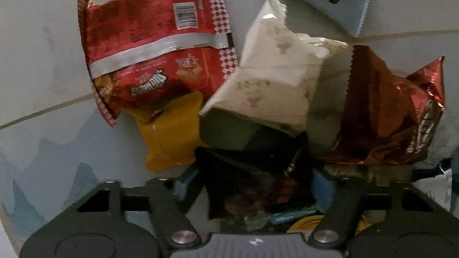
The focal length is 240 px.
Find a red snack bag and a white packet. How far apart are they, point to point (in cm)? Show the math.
Red snack bag: pixel (158, 42), depth ≈ 13.0 cm
White packet: pixel (271, 87), depth ≈ 12.2 cm
Offset across the image ≈ 7.0 cm
Depth offset = 13.0 - 12.2 = 0.8 cm
Distance = √(offset across the image² + depth offset²) = √(7.0² + 0.8²) = 7.0 cm
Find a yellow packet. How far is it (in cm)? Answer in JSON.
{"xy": [169, 131], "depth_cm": 13.7}
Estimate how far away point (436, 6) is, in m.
0.164
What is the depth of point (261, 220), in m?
0.153
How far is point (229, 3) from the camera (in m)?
0.159
